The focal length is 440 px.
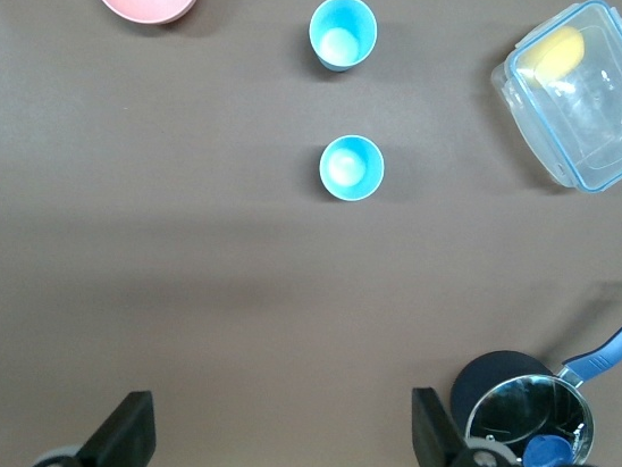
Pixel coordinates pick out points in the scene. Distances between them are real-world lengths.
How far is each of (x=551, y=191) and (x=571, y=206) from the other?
0.121 feet

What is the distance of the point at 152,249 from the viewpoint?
624 millimetres

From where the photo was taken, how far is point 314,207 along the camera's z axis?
0.613 meters

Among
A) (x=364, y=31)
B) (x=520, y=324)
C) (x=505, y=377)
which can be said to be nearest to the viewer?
(x=364, y=31)

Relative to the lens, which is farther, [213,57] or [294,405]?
[294,405]

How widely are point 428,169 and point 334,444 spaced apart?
0.438m

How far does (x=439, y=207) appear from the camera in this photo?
61.2 centimetres

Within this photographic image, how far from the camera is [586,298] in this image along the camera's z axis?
63.2 cm

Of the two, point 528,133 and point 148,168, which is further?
point 148,168

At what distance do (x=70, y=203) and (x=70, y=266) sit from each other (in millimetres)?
90

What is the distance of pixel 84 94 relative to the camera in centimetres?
58.8

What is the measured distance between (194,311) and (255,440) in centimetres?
22.4

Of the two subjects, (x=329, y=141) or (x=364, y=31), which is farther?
(x=329, y=141)

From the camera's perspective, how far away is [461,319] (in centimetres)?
63.9

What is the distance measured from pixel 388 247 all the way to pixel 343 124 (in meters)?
0.181

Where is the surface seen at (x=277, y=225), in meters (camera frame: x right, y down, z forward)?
(-0.047, -0.011, 0.617)

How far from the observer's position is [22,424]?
26.40 inches

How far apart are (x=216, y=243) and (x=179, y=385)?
0.226 metres

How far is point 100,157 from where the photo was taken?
60.2 centimetres

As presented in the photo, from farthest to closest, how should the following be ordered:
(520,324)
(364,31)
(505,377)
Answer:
(520,324) → (505,377) → (364,31)

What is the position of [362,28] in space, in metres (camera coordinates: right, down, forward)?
(0.064, -0.253, 0.541)

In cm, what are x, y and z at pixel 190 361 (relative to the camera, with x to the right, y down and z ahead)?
(-18.0, 19.1, 65.2)

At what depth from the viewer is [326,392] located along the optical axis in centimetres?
65.9
